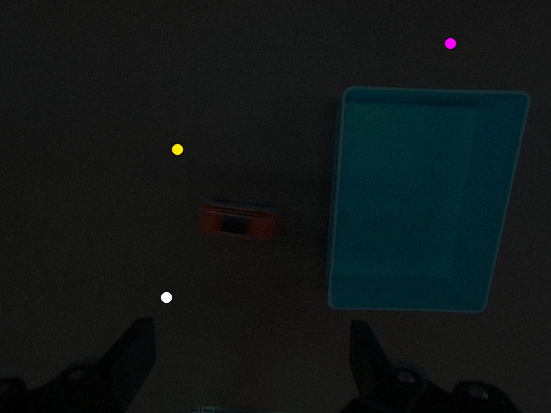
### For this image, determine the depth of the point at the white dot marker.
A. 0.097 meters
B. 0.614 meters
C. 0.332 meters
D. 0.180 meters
B. 0.614 meters

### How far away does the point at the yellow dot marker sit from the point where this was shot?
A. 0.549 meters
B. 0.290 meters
A. 0.549 meters

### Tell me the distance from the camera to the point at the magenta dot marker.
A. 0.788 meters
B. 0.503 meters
B. 0.503 meters

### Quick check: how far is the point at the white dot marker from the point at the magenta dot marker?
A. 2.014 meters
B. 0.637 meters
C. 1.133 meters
B. 0.637 meters

